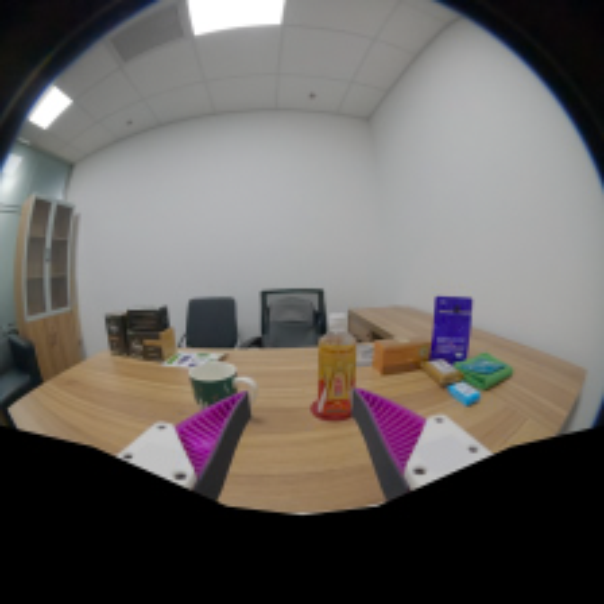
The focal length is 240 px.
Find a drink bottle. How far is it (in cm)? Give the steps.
Location: (335, 376)
Endpoints: (319, 364), (354, 368)
Span in pixels = √((354 - 319)² + (368 - 364)²) = 35 px
True span ≈ 5.8 cm
Depth = focal length × true span / span in pixels = 240 × 5.8 / 35 = 39.8 cm
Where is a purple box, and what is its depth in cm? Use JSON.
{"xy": [451, 327], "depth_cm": 56.3}
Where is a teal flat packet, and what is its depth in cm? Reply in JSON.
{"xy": [484, 373], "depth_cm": 40.6}
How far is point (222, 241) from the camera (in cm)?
172.4
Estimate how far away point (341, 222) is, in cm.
185.1
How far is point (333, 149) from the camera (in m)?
1.769
